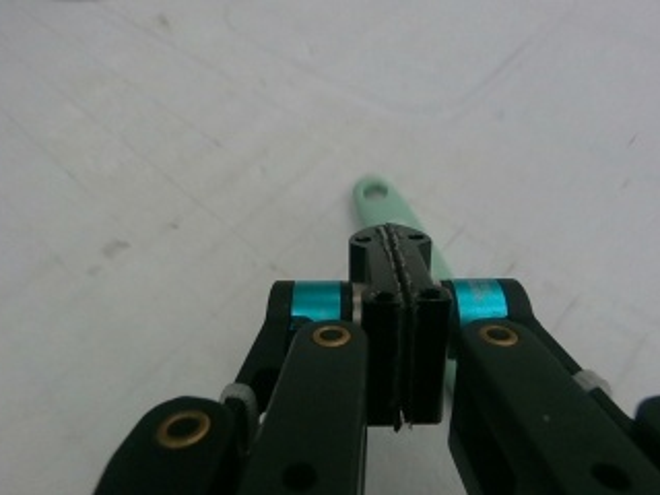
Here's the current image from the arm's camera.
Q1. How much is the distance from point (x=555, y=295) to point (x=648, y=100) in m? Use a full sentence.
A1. The 3D distance between point (x=555, y=295) and point (x=648, y=100) comes to 0.093 metres.

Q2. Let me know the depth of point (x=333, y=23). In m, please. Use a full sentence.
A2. The camera is separated from point (x=333, y=23) by 0.201 metres.

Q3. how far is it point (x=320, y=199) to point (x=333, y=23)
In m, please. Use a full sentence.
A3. Taking depth into account, point (x=320, y=199) and point (x=333, y=23) are 0.101 metres apart.

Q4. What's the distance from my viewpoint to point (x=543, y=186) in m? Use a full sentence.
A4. The distance between the camera and point (x=543, y=186) comes out to 0.141 metres.

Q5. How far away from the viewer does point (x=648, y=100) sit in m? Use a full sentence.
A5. The distance between the lens and point (x=648, y=100) is 0.158 metres.

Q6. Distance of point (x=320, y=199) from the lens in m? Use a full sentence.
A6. Along the camera's viewing axis, point (x=320, y=199) is 0.146 metres out.

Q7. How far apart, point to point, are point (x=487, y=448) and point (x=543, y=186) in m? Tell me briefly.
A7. Straight-line distance, point (x=487, y=448) to point (x=543, y=186): 0.102 metres.

